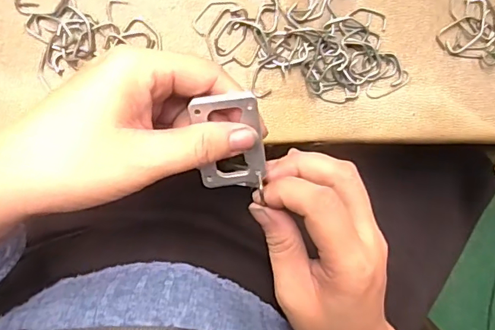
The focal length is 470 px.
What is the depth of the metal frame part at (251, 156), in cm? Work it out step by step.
Endpoints: (228, 92), (227, 186)
True span ~ 4.7 cm
Span in the image = sqrt((228 - 227)**2 + (186 - 92)**2) = 94 px
Distance = focal length * true span / span in the image = 470 * 4.7 / 94 = 23.5 cm
